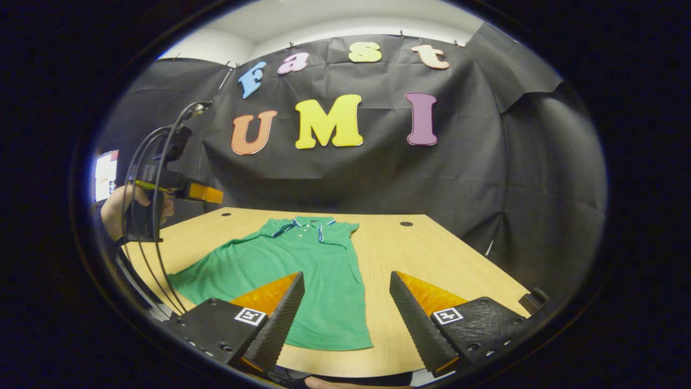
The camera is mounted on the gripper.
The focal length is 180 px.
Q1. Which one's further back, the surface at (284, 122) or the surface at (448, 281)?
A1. the surface at (284, 122)

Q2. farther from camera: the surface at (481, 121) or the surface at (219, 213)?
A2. the surface at (219, 213)

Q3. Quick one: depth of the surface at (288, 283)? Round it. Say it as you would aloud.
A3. twelve centimetres

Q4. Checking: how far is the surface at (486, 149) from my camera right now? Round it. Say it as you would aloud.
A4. fifty-nine centimetres

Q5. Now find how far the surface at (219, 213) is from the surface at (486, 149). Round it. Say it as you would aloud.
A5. one hundred forty centimetres

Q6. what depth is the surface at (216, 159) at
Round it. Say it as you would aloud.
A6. eighty-four centimetres

